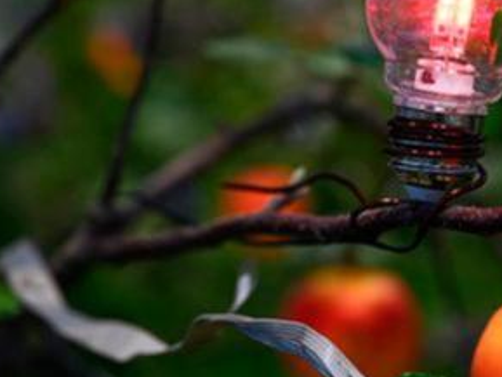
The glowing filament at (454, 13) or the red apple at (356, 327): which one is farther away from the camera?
The red apple.
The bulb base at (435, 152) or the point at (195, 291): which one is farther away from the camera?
The point at (195, 291).
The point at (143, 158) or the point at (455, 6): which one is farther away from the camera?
The point at (143, 158).
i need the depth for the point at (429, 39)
About 0.526 m.
